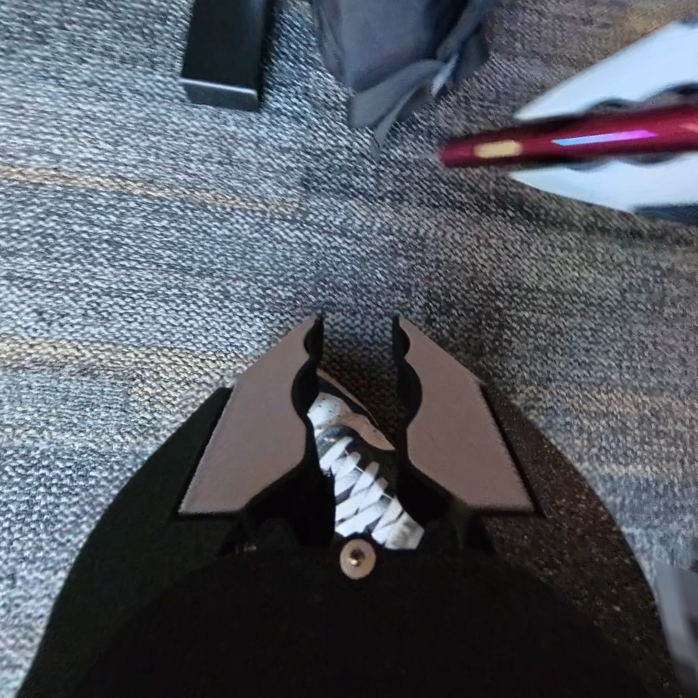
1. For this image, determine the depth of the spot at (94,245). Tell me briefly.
Depth: 332 millimetres.
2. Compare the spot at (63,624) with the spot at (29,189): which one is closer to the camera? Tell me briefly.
The spot at (63,624), it seems.
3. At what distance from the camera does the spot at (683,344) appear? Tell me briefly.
Its depth is about 361 millimetres.
